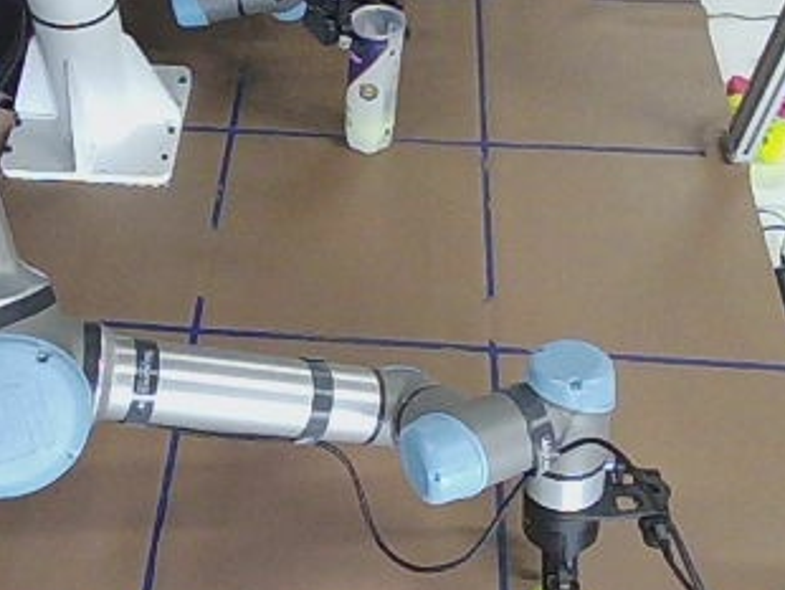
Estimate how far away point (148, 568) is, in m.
1.061
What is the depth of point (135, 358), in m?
0.801
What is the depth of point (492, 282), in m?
1.307
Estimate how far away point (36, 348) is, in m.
0.605
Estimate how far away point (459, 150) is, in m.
1.464
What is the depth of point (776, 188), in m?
1.562
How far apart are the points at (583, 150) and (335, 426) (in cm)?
80.8
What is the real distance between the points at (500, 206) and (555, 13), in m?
0.506
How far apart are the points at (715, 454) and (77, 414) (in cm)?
84.0
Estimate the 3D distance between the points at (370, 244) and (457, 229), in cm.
12.9
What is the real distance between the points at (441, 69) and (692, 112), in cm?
41.2
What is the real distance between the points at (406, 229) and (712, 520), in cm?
57.2
